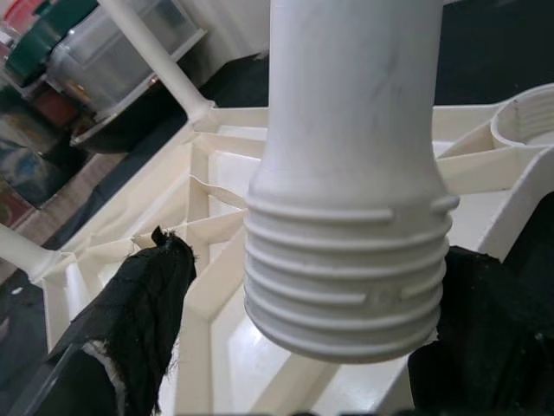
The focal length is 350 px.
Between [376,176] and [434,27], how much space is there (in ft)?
0.093

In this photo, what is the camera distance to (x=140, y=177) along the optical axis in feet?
1.719

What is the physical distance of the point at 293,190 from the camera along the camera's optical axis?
6.5 cm

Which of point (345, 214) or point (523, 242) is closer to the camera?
point (345, 214)

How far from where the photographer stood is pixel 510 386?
0.063m

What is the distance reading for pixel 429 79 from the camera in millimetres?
65

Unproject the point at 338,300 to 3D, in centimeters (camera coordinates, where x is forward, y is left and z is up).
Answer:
(6.3, -1.0, -1.6)

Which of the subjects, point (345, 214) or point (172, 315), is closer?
point (345, 214)

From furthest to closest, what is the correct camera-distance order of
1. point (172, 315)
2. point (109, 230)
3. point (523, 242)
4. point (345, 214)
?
point (109, 230)
point (523, 242)
point (172, 315)
point (345, 214)

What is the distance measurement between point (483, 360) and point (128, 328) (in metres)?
0.067

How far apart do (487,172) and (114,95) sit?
0.713m

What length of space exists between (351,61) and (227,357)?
229 millimetres

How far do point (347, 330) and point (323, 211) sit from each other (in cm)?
2.2

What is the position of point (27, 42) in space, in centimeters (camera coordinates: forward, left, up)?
(67.8, 48.3, 32.2)

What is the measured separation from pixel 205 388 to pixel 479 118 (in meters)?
0.249

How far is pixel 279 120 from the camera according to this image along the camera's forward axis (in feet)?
0.230

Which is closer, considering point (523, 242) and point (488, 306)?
point (488, 306)

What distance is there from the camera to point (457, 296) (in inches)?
3.01

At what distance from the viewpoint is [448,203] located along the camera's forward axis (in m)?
0.067

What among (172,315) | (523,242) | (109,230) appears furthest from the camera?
(109,230)

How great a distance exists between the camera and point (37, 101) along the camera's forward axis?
0.953 meters

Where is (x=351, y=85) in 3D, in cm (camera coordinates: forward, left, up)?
(6.1, -1.2, 2.1)

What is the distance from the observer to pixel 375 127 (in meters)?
0.062
